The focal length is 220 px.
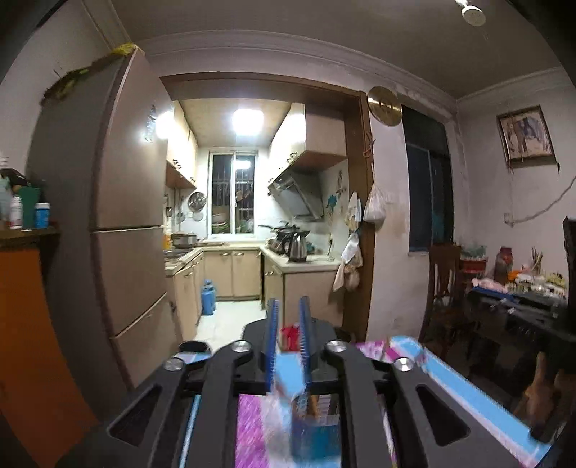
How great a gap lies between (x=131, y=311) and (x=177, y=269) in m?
0.946

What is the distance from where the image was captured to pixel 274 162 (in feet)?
9.127

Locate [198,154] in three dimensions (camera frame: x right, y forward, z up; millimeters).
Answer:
(-1419, 3121, 1450)

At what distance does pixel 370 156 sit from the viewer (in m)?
1.403

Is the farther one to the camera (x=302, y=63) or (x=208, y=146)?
(x=208, y=146)

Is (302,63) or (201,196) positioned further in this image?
(201,196)

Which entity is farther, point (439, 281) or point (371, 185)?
point (439, 281)

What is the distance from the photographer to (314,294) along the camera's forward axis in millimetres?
1705

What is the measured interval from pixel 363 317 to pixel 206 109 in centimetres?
251.2

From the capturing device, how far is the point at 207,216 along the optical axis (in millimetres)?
3274

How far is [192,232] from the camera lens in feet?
10.391

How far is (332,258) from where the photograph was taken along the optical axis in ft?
6.620

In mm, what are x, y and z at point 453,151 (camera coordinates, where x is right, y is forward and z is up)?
(1804, 1749, 1019)

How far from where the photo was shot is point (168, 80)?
1022 mm

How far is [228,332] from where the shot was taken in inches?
84.16

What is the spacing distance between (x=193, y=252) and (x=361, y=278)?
1860mm

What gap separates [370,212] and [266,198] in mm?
2339
